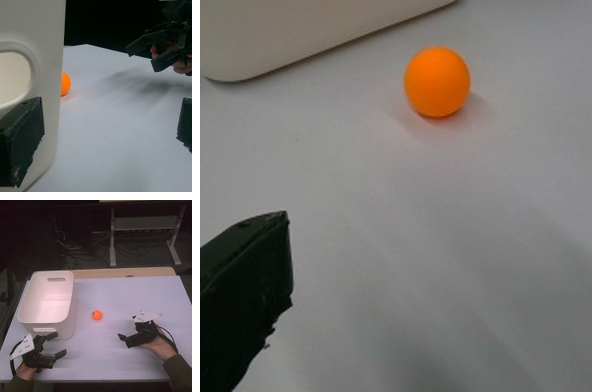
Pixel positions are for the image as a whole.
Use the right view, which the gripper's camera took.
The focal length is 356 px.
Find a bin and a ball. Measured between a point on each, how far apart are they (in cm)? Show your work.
Bin: pixel (287, 33), depth ≈ 23.8 cm
Ball: pixel (436, 82), depth ≈ 19.9 cm
Offset across the image ≈ 10.9 cm
Depth offset = 23.8 − 19.9 = 3.9 cm
Distance = √(offset across the image² + depth offset²) = √(10.9² + 3.9²) = 11.6 cm
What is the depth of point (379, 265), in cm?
15.8
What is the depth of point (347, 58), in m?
0.27
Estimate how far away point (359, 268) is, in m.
0.16
